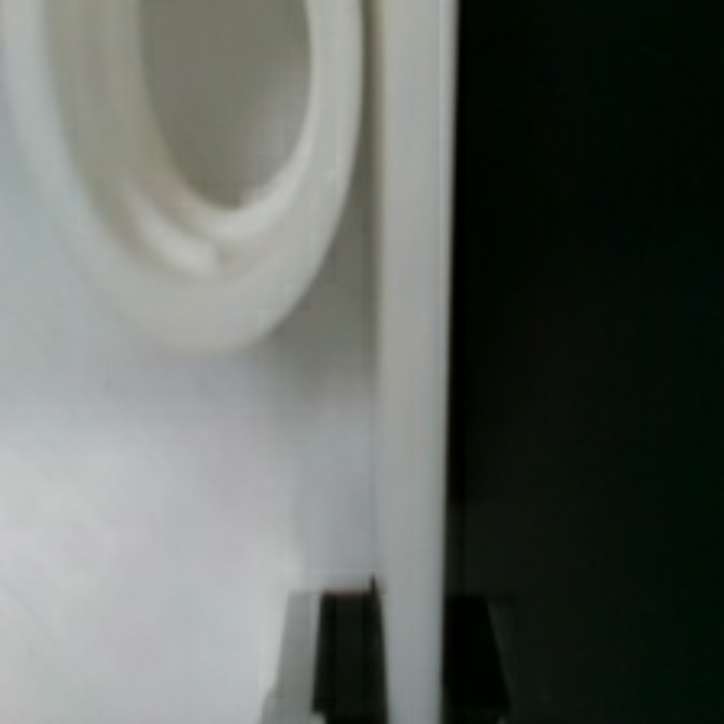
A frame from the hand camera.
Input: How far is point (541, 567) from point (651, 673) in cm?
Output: 3.2 cm
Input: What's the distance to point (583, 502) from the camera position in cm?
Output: 10.5 cm
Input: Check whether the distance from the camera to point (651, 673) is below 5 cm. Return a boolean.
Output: false
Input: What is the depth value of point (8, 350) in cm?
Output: 10.1 cm
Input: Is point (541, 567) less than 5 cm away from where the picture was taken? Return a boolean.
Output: false
